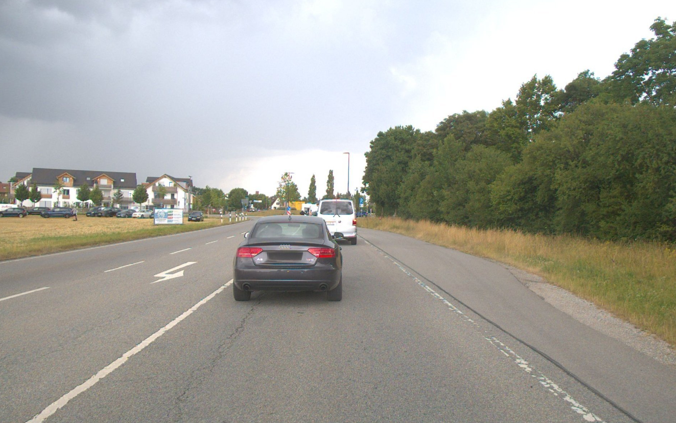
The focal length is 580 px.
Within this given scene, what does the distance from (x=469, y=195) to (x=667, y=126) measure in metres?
20.2

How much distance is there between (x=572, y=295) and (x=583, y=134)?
1706cm

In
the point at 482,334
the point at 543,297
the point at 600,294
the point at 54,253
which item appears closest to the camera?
the point at 482,334

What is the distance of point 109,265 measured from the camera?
16.2 meters

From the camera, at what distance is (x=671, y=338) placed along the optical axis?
292 inches

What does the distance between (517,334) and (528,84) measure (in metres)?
46.0

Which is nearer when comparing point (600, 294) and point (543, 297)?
point (543, 297)

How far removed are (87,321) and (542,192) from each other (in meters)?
27.6

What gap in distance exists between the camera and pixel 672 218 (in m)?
22.5

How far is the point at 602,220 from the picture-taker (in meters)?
25.0

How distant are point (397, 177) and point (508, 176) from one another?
1350 inches

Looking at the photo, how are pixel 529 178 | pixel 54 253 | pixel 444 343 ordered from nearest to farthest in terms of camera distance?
pixel 444 343, pixel 54 253, pixel 529 178

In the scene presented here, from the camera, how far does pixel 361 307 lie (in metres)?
9.14

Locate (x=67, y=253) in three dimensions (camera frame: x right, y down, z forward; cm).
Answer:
(-963, 144, 2077)

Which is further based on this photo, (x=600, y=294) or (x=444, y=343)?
(x=600, y=294)

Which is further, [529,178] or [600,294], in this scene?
[529,178]

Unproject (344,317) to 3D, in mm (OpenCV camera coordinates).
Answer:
(89, 1450, 8357)

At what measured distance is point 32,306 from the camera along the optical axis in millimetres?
9330

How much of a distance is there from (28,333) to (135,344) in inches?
59.7

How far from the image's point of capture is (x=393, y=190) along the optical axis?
224ft

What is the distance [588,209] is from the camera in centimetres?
2578

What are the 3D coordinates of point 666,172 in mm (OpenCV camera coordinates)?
(13374, -1520, 23545)

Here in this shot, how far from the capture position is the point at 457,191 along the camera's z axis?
44776 mm
